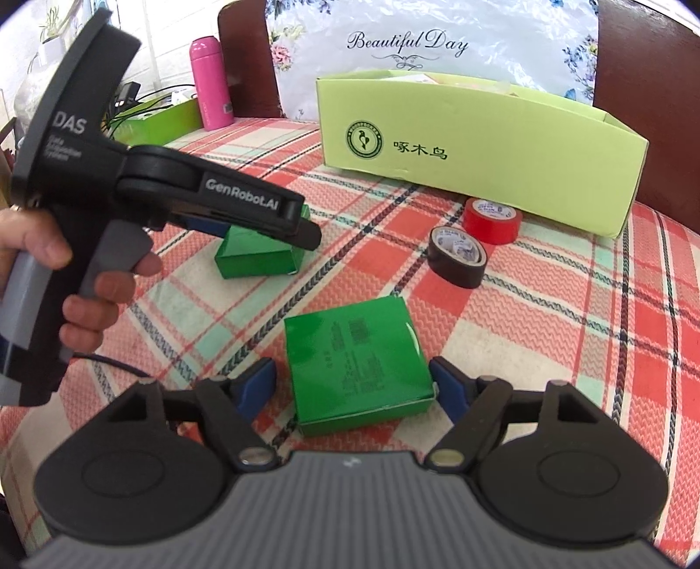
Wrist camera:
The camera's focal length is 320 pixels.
How much extra distance from the camera does the green tray located at (152, 119) have compared with the black tape roll located at (456, 257)? A rough figure will do.
284 mm
How much extra distance from the camera does the pink bottle located at (212, 82) have compared with the red tape roll located at (491, 222)? A rough figure will do.
271 mm
How much extra distance from the camera does the spot at pixel (296, 31) have compared with the light green cardboard box located at (477, 145)? A rough figure will do.
174 mm
How much extra distance from the camera does the spot at pixel (338, 89) have compared with the spot at pixel (558, 356)? A rough figure will do.
86 mm
How much extra distance from the camera does the spot at pixel (193, 334) have compared with the spot at pixel (497, 418)? A rough figure will do.
116 mm
Which is nearer in depth, the spot at pixel (216, 152) or the spot at pixel (498, 388)?
the spot at pixel (498, 388)
If I drew a straight line from the black tape roll located at (456, 257) to the green tray located at (152, 119), how long would it be? A rough figure will do.
600 mm
Can you estimate how far the red tape roll located at (491, 222) is from the light green cardboard box located at (477, 145)? A rough figure will do.
60 mm
